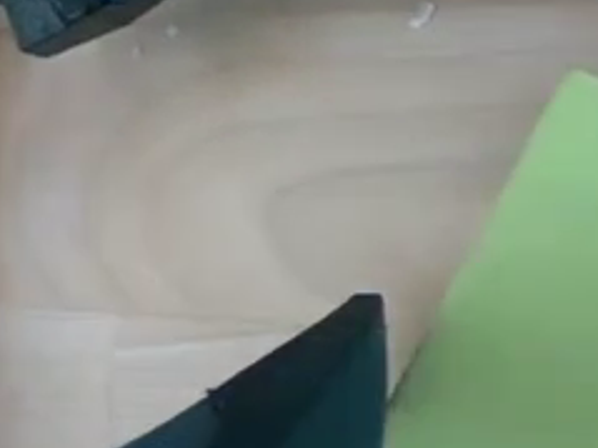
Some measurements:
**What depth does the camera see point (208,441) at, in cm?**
7.0

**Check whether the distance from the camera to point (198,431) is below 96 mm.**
Yes.

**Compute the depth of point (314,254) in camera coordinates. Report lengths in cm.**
11.8

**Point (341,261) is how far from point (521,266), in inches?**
1.2

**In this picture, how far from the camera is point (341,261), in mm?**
117

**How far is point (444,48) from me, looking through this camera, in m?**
0.108

